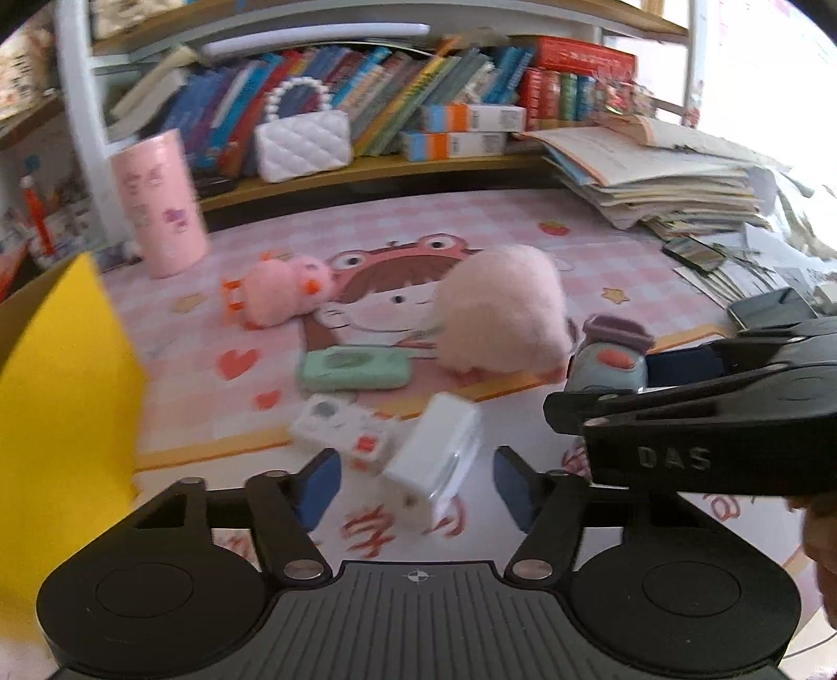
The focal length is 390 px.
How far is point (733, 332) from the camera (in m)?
0.28
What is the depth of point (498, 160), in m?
0.51
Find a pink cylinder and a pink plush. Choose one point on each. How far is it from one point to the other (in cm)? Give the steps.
Pink cylinder: pixel (158, 196), depth ~ 31.7 cm
Pink plush: pixel (501, 305), depth ~ 19.5 cm
Offset across the image ~ 34.9 cm
Depth offset = 31.7 - 19.5 = 12.2 cm
Total distance = sqrt(offset across the image**2 + depth offset**2) = sqrt(34.9**2 + 12.2**2) = 37.0 cm
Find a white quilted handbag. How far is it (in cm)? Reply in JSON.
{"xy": [301, 145], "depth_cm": 43.4}
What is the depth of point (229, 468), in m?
0.20
